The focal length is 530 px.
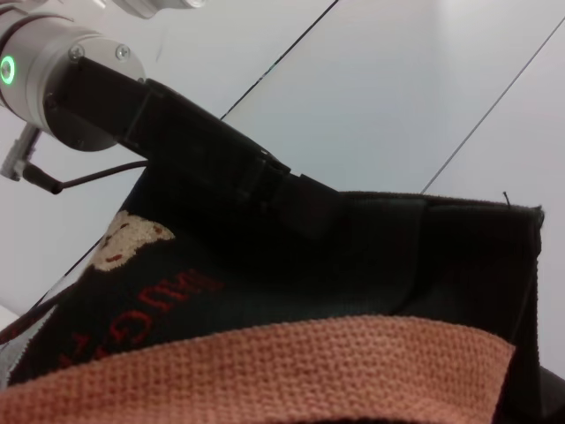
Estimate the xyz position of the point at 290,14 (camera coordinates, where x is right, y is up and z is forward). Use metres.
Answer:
(0.004, 0.325, 0.879)

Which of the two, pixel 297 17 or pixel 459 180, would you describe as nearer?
pixel 459 180

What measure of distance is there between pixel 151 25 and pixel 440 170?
0.46 metres

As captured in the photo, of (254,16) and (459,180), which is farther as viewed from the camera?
(254,16)

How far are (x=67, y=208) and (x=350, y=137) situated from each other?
0.43m

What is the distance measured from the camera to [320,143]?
0.76m

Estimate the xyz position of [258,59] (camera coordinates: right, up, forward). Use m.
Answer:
(-0.051, 0.258, 0.899)

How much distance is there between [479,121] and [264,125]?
0.32 m

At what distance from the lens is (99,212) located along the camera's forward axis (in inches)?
32.89

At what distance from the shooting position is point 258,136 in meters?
0.82

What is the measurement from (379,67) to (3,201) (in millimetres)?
561

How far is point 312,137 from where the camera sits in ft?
2.52

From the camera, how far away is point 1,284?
785mm

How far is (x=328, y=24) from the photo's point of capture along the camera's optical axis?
83.8cm

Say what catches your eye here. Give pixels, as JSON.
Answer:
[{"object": "strap", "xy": [266, 370]}]

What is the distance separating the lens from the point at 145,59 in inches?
30.98

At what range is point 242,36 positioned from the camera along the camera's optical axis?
0.87m
